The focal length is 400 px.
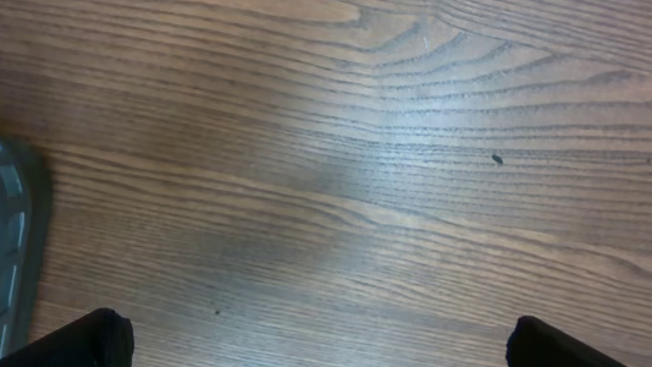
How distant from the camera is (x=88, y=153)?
256 millimetres

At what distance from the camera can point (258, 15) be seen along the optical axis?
25.2 centimetres

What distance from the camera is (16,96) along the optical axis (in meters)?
0.250

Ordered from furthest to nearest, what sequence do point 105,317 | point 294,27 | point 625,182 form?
point 625,182
point 294,27
point 105,317

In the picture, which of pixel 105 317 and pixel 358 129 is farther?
pixel 358 129

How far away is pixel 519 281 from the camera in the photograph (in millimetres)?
282

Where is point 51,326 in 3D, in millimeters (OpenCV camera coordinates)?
(-193, 100, 270)

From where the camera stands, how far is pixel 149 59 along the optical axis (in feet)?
0.824

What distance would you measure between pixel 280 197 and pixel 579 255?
21.5 cm

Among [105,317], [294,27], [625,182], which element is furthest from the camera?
[625,182]

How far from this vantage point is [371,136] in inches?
10.40

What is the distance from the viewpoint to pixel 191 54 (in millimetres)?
252

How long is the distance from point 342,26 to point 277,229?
13.9 centimetres

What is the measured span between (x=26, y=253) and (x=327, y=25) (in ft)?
0.757

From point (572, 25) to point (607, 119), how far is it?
6.8cm

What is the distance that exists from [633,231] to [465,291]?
12.6 cm

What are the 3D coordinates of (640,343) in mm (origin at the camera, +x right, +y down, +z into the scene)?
(233, 118, 293)

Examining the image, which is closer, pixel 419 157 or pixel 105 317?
pixel 105 317

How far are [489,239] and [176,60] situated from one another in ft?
0.790

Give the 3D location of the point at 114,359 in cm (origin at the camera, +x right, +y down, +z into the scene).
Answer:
(-5.0, 4.1, 9.0)

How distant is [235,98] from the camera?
25.7 centimetres

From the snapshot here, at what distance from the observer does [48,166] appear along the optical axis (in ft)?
0.842

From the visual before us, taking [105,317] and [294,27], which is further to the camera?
[294,27]
